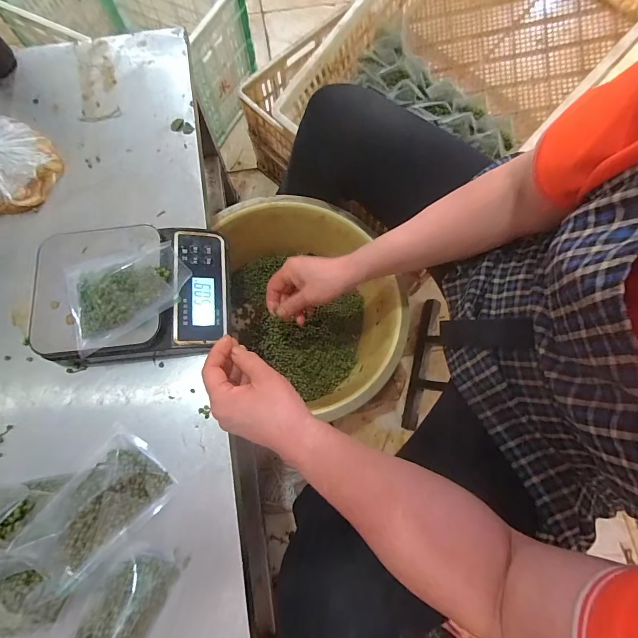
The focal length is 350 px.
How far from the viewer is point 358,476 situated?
0.299 meters

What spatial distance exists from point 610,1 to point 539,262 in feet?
2.637

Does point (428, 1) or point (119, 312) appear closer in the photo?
point (119, 312)

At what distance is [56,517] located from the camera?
34.2 centimetres

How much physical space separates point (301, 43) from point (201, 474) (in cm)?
94.0

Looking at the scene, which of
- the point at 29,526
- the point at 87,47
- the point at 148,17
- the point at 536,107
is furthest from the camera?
the point at 148,17

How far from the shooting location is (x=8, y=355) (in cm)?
44.2

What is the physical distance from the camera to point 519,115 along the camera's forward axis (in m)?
0.778

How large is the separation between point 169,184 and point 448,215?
37.5cm

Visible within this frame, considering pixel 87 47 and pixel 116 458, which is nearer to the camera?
pixel 116 458

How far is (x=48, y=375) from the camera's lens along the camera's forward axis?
0.433 m

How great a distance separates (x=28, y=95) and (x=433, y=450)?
3.157 ft

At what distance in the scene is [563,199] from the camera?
299 mm

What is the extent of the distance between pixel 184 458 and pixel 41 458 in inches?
6.66

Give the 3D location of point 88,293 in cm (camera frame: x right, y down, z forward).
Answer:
(-23.7, -2.7, 36.5)

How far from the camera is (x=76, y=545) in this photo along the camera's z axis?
348mm

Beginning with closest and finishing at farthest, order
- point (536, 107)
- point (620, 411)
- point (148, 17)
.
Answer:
1. point (620, 411)
2. point (536, 107)
3. point (148, 17)

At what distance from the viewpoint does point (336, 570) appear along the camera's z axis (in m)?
0.765

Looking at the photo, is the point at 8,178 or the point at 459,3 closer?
the point at 8,178

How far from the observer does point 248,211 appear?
23.17 inches

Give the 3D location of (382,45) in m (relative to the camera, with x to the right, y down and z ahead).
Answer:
(0.130, -0.556, 0.721)

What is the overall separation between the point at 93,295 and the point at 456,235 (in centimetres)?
39.8

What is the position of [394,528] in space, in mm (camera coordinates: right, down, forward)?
(61, 170, 288)
